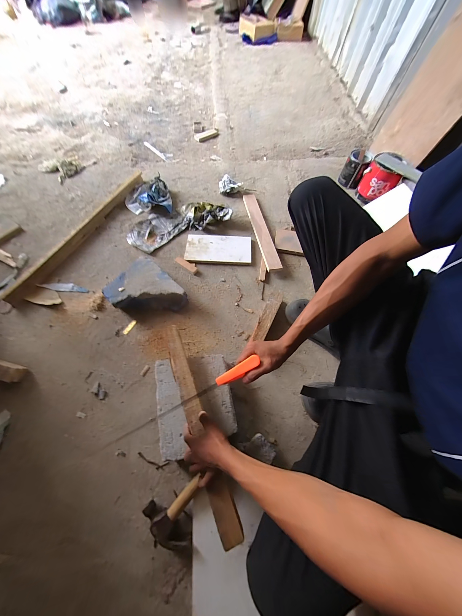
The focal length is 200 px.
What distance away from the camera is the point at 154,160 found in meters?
1.12

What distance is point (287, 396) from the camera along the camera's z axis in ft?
2.00

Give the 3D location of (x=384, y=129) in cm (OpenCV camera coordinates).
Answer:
(81.9, -95.3, 106.1)

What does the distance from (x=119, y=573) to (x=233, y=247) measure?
0.97 metres

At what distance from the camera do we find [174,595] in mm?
431

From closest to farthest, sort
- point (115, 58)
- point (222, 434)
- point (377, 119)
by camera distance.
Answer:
point (222, 434) < point (377, 119) < point (115, 58)

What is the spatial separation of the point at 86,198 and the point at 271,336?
107.4cm

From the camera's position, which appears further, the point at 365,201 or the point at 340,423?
the point at 365,201

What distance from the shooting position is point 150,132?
125.4 cm

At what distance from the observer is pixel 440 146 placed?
0.86m

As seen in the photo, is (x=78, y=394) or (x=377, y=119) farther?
(x=377, y=119)

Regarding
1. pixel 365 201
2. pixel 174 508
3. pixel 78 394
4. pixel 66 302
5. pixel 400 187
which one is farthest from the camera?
pixel 365 201

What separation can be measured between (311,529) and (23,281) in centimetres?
103.8

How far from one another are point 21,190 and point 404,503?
1.65 m

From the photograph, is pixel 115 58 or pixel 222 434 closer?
pixel 222 434

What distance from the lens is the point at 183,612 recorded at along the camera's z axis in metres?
0.42

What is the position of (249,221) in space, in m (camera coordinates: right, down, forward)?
(0.084, -0.402, 0.926)

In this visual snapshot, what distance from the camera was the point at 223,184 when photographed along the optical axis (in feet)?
3.21

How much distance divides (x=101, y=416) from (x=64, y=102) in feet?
6.55

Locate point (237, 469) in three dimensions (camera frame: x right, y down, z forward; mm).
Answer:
(10, 270, 331)

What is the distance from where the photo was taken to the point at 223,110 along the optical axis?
1464 millimetres

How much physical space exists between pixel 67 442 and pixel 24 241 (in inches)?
32.48

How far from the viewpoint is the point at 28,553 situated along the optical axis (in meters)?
0.46
